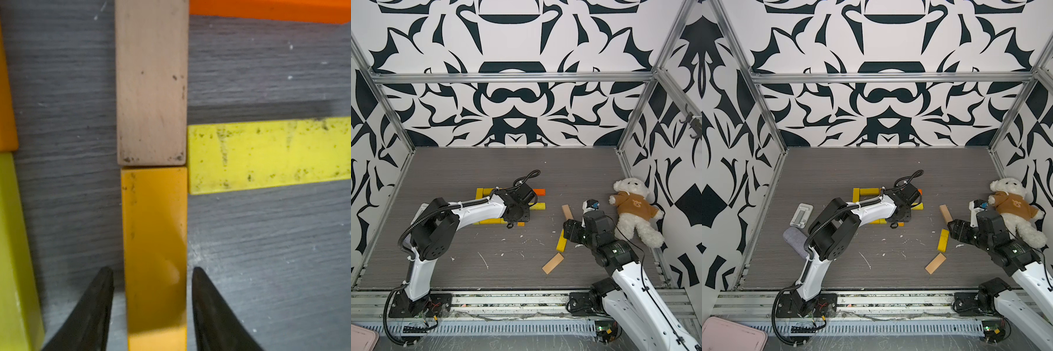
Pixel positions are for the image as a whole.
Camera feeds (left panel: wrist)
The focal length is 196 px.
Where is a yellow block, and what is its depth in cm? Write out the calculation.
Position in the image: (272, 154)
Opposite edges: (273, 121), (277, 186)
Span in pixels = √((277 − 273)² + (186 − 121)²) = 65 px
Actual span ≈ 2.9 cm
Depth = focal length × actual span ÷ span in pixels = 196 × 2.9 ÷ 65 = 8.7 cm
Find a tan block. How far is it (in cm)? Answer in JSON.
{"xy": [151, 82], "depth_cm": 7.9}
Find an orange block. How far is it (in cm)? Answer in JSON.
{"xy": [154, 242], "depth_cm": 8.4}
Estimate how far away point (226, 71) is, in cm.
9.7
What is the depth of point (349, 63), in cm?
10.7
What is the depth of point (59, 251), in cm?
9.6
